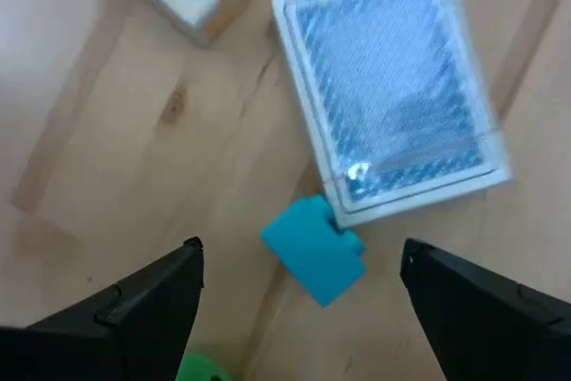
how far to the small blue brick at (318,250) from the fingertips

Around 0.4 centimeters

